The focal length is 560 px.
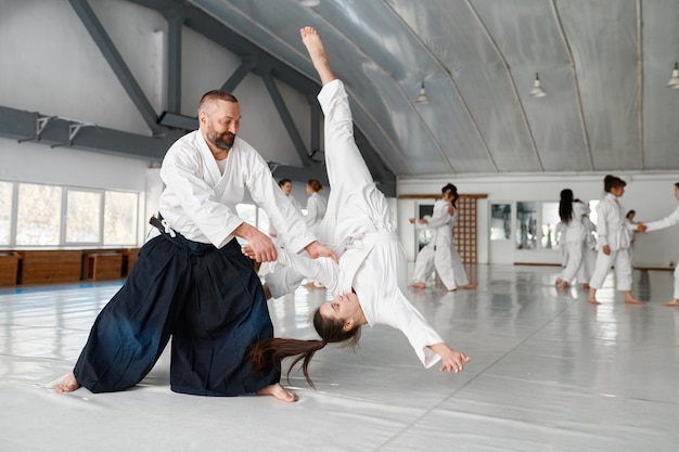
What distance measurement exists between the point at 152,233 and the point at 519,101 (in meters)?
10.6

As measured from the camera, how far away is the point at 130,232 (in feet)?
33.4

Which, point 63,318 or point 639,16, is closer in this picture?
point 63,318

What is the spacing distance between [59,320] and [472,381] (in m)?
3.20

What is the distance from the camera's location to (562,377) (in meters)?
2.73

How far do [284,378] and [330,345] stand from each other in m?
0.81

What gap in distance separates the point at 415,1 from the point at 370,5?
2.56ft

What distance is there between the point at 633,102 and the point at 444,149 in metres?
4.59

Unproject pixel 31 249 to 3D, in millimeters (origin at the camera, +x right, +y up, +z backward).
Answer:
(-4385, -340, -8000)

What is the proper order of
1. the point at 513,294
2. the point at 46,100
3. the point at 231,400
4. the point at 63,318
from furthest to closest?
1. the point at 46,100
2. the point at 513,294
3. the point at 63,318
4. the point at 231,400

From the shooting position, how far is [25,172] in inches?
319

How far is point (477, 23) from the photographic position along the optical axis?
9.45 meters

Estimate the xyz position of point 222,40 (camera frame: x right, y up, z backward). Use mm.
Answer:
(-2387, 3797, -11484)

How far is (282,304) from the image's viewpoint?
18.6 feet

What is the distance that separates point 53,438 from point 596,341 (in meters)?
3.20

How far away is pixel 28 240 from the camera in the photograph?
27.7ft

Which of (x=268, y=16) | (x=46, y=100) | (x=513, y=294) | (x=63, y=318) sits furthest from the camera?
(x=268, y=16)

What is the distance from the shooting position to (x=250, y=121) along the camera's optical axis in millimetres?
12602

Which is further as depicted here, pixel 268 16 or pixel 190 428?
pixel 268 16

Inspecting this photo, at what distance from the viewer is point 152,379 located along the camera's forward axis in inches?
104

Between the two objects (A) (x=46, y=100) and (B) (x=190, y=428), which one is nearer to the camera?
(B) (x=190, y=428)

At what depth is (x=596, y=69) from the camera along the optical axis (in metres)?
10.4

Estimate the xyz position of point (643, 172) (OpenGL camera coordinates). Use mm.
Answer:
(7571, 1323, -13961)
